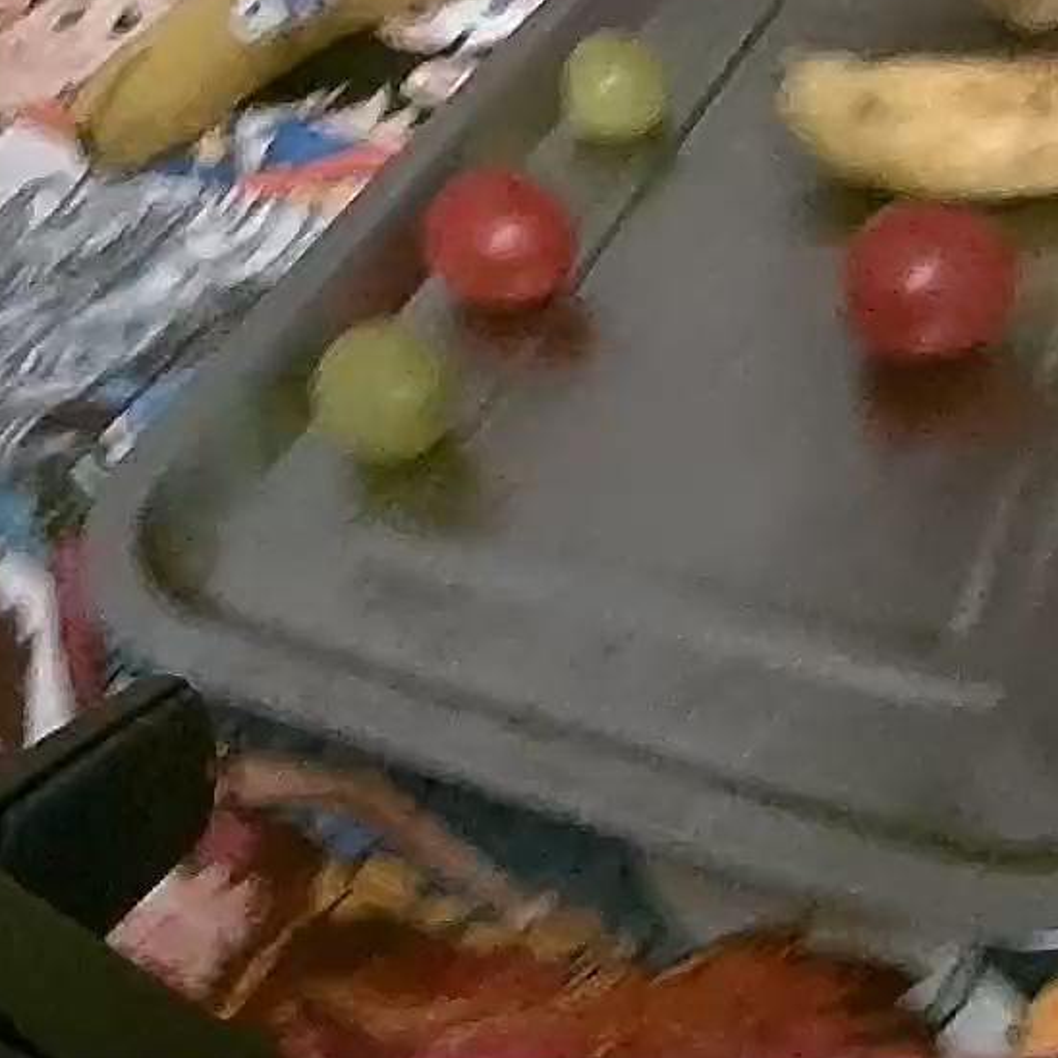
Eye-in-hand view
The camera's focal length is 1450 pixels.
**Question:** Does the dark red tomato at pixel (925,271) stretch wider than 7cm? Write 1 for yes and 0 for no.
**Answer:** 0

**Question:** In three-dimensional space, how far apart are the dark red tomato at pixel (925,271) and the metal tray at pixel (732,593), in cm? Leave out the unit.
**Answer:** 6.8

